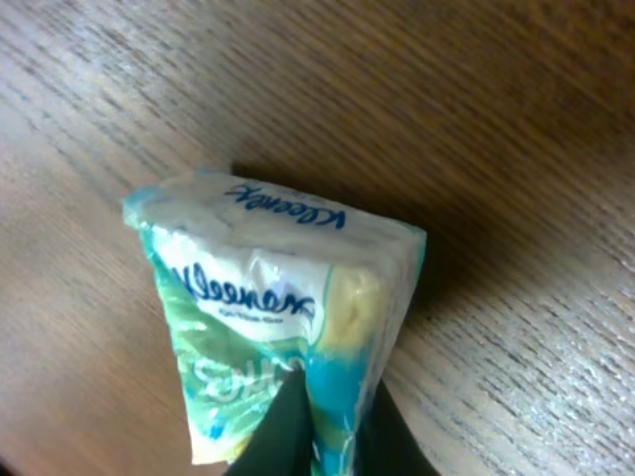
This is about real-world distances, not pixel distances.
Euclidean distance the spot at pixel x=402, y=90 to the spot at pixel x=99, y=97	0.076 m
the spot at pixel x=543, y=304 distance from the spot at pixel x=609, y=275	0.012 m
3D distance between the spot at pixel x=605, y=325 and the spot at pixel x=106, y=175	0.121 m
proximity winner the spot at pixel x=99, y=97 vs the spot at pixel x=543, y=304	the spot at pixel x=543, y=304
the spot at pixel x=85, y=314 observed depth	0.157 m
